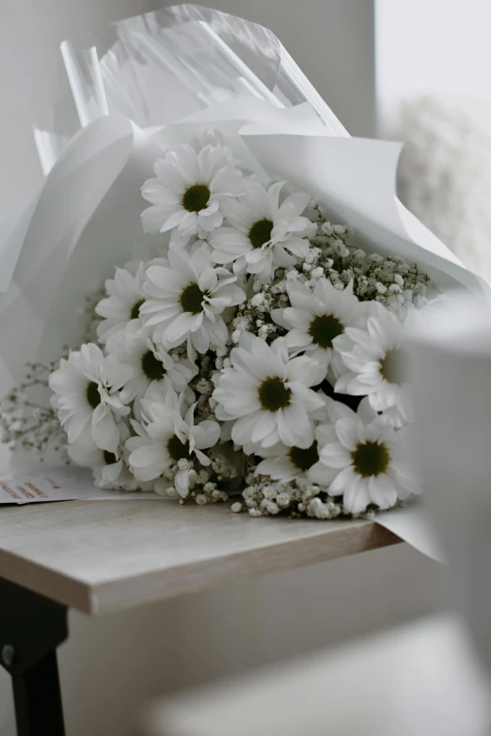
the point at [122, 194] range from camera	82.0 cm.
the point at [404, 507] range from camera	68.4 cm.
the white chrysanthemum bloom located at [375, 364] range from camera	68.0 cm.
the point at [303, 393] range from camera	68.5 cm.
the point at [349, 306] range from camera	70.2 cm.
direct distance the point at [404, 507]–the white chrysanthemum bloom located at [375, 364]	8.1 cm.
